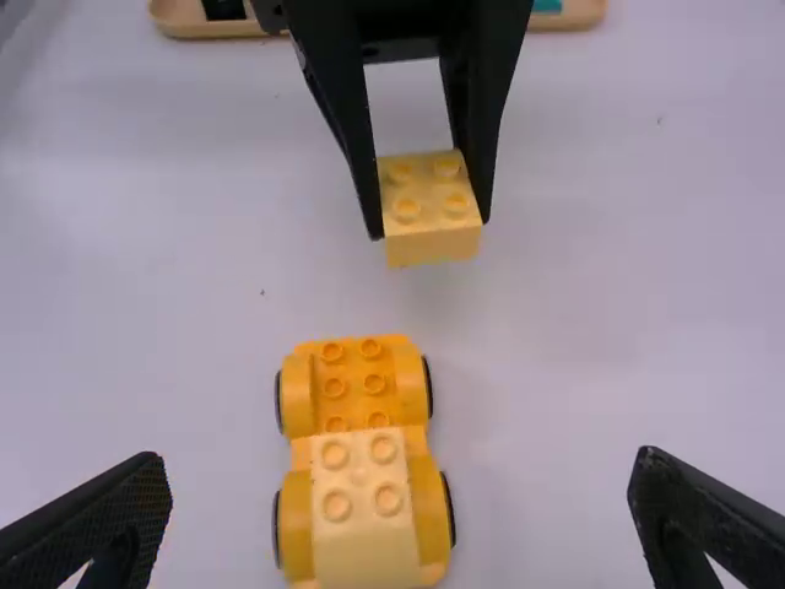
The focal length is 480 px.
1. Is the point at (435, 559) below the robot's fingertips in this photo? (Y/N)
Y.
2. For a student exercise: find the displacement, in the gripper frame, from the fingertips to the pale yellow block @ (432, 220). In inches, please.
Right by 0 inches, then up by 1 inch, then forward by 3 inches.
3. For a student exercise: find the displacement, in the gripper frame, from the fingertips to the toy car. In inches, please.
Left by 0 inches, then down by 2 inches, then forward by 1 inch.
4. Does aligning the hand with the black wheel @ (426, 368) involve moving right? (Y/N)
Y.
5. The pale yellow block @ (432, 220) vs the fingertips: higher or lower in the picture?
In the picture, the pale yellow block @ (432, 220) appears higher than the fingertips.
